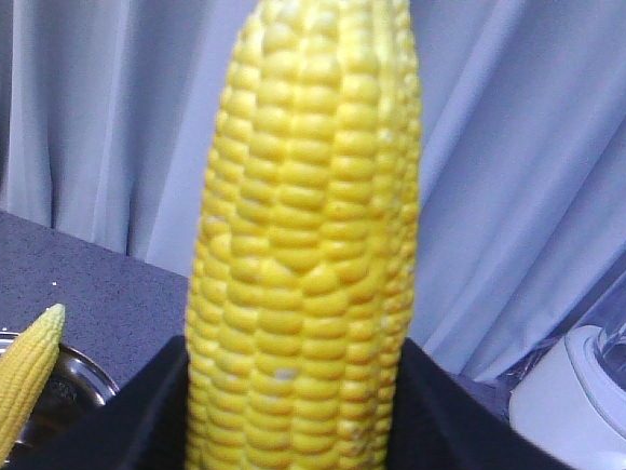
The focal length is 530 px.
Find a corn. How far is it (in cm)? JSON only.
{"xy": [301, 294], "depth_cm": 9.1}
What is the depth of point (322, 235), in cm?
9.1
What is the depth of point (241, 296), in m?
0.094
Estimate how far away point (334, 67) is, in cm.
8.6
